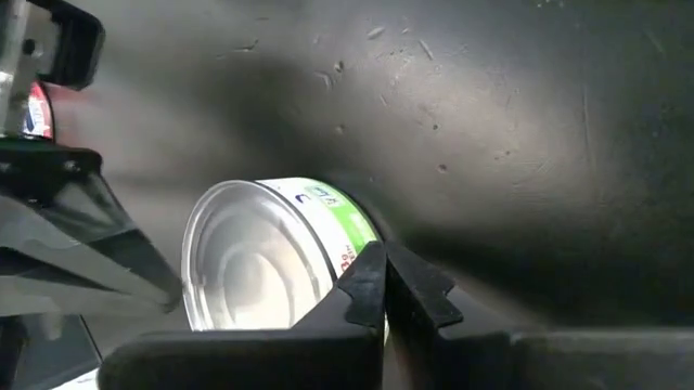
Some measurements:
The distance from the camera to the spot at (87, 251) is 13 cm.
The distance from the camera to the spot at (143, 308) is 13 cm.
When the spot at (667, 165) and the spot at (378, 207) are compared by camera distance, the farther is the spot at (378, 207).
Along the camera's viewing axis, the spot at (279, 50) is 15 cm out.
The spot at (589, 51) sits 9 cm from the camera.
